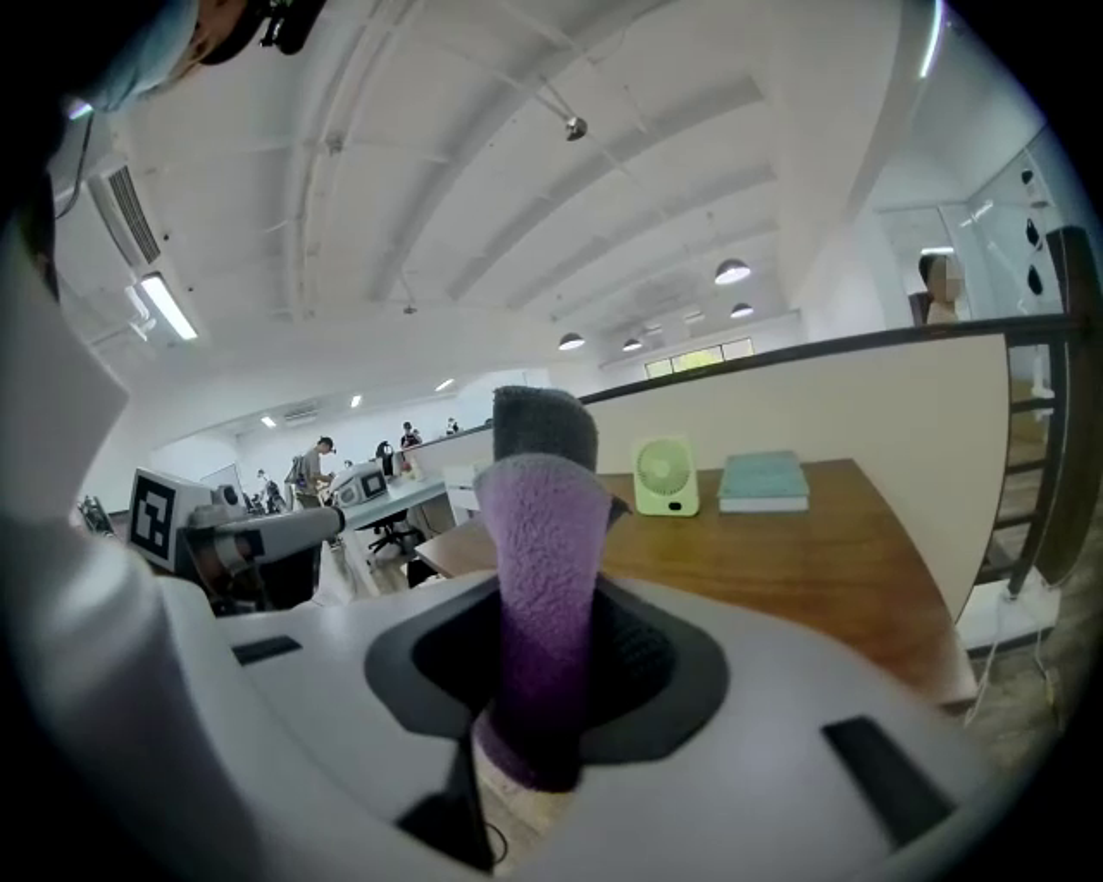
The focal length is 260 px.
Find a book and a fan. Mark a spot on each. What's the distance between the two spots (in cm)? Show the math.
Book: pixel (760, 483), depth: about 42.9 cm
Fan: pixel (664, 472), depth: about 51.0 cm
Gap in the image plane: about 18.0 cm
Depth gap = 51.0 - 42.9 = 8.1 cm
Distance = sqrt(gap in the image plane^2 + depth gap^2) = sqrt(18.0^2 + 8.1^2) = 19.7 cm
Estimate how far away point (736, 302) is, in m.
4.486
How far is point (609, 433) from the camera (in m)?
0.862
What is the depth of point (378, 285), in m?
3.054
